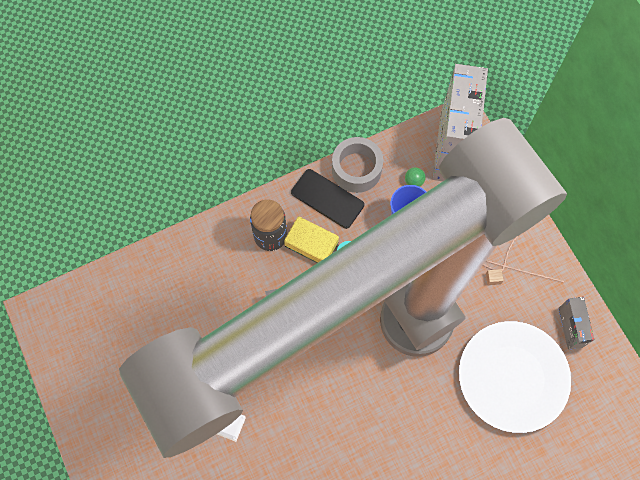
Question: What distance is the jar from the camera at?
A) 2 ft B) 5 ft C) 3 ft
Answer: B

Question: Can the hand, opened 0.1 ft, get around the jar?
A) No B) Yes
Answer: A

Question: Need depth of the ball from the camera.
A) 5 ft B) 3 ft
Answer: A

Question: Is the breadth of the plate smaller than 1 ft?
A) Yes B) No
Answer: A

